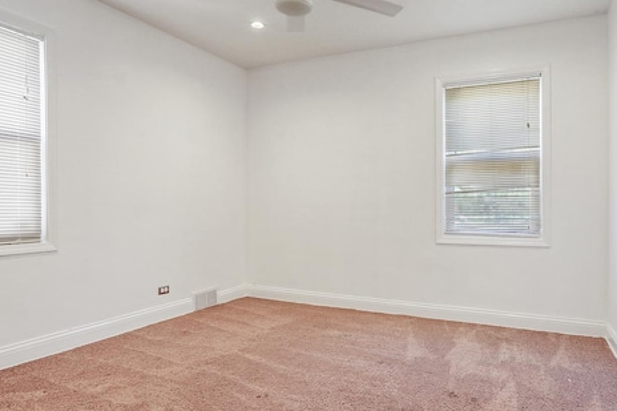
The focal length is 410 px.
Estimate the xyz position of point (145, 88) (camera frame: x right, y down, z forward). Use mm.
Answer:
(-1458, -1050, 3922)

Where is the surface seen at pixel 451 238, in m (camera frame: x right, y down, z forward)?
(1.40, 0.33, 3.86)

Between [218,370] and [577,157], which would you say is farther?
[577,157]

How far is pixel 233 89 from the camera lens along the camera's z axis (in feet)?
16.2

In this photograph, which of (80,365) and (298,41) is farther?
(298,41)

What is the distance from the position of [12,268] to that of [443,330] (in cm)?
335

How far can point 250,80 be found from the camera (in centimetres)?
510

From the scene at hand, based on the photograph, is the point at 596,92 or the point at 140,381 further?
the point at 596,92

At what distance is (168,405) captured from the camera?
2.28 m

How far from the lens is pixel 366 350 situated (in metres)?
3.07

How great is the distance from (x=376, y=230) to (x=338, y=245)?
0.47 metres

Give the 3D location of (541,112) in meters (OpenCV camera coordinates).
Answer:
(2.09, -0.83, 3.53)

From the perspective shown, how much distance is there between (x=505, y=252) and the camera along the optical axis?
143 inches

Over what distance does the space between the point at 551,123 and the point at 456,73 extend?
98 centimetres

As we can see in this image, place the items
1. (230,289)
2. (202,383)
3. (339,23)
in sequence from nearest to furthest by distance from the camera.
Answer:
(202,383)
(339,23)
(230,289)

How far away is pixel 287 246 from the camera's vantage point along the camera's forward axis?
4776 mm

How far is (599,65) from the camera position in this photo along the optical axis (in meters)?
3.31

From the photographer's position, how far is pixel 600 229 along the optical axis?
325cm

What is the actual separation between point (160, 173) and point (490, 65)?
3.26 metres

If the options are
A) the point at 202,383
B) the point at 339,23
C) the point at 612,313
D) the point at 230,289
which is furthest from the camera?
the point at 230,289

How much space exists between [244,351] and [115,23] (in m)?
2.92

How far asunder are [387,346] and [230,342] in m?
1.28

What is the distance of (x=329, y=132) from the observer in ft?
14.9
